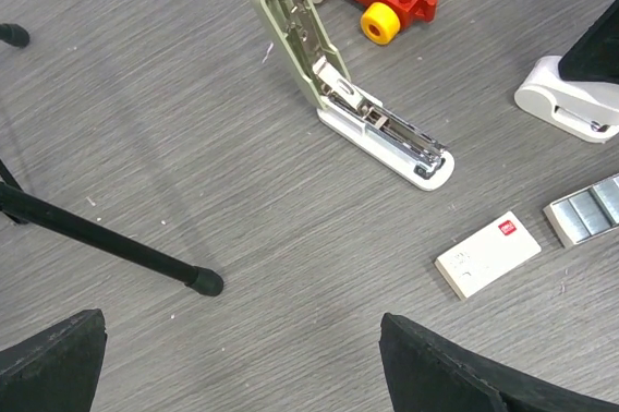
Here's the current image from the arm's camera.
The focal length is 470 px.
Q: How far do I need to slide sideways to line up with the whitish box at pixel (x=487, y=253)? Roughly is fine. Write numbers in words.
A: Fifteen centimetres to the right.
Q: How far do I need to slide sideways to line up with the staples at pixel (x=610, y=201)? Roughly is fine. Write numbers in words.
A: Twenty-three centimetres to the right.
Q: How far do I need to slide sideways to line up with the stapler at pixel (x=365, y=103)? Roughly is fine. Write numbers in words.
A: Eight centimetres to the right.
